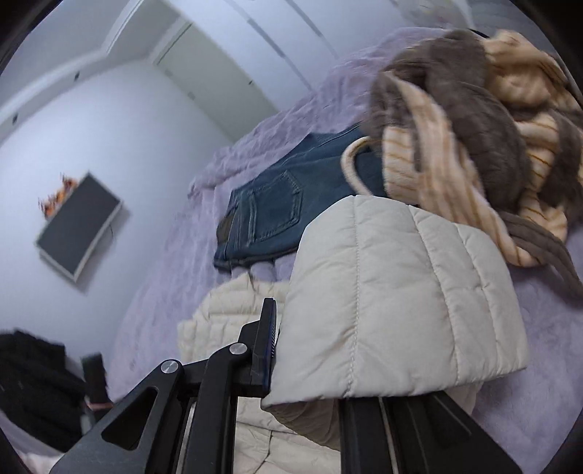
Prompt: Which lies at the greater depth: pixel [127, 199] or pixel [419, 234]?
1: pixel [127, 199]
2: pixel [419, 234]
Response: 1

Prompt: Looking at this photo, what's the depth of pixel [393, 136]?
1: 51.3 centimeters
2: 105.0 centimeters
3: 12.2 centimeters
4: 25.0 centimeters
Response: 4

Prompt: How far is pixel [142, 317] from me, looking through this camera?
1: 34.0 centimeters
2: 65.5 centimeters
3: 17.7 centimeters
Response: 2

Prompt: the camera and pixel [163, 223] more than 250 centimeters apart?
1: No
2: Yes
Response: 1

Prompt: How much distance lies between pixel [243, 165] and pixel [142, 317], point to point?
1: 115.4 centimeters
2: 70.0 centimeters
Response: 2

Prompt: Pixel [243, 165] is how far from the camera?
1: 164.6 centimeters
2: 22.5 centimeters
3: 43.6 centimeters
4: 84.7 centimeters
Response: 4

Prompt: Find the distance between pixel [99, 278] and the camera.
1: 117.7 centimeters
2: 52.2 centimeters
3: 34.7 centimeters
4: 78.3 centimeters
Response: 1

